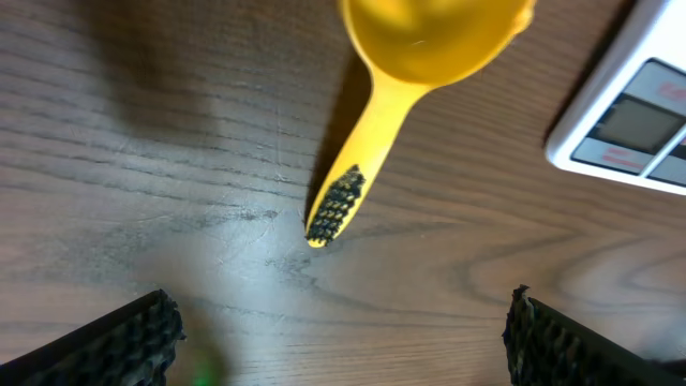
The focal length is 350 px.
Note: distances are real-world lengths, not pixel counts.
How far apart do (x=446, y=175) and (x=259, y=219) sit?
9.7cm

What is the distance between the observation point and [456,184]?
0.615 ft

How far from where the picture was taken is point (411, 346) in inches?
10.18

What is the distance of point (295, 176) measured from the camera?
0.156 metres

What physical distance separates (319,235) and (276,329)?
7.6 centimetres

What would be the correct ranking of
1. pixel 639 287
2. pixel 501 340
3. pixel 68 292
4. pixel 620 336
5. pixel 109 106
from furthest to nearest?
1. pixel 620 336
2. pixel 639 287
3. pixel 501 340
4. pixel 68 292
5. pixel 109 106

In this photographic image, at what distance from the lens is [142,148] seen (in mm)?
131

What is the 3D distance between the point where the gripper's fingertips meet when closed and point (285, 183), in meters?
0.077

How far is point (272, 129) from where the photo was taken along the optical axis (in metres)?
0.142

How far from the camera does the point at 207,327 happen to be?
0.188 m

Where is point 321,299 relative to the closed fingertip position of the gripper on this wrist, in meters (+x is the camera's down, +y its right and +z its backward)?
(0.028, -0.013, -0.108)

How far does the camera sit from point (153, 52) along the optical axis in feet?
0.381

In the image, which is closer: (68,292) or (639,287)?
(68,292)

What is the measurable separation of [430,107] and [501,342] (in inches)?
9.37

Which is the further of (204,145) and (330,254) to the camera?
(330,254)

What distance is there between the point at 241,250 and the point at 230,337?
0.208 ft

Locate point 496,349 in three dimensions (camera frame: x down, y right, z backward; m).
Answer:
(0.136, 0.132, -0.302)

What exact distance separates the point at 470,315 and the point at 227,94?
0.229 m

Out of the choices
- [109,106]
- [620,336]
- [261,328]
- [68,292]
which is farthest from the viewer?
[620,336]

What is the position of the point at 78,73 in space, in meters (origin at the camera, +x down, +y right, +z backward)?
(-0.039, -0.087, -0.113)

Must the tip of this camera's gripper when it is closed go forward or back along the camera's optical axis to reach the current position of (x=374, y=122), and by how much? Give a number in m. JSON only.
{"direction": "forward", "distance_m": 0.033}

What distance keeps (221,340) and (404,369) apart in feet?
0.493

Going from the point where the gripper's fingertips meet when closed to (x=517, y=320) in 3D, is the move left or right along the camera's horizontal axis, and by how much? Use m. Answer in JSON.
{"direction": "right", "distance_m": 0.048}

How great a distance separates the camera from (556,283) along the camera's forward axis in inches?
10.80

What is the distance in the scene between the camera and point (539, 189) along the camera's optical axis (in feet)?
0.687

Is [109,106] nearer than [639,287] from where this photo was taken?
Yes

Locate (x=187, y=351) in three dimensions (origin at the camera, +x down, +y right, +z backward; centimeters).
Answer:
(8.8, -8.9, -19.3)
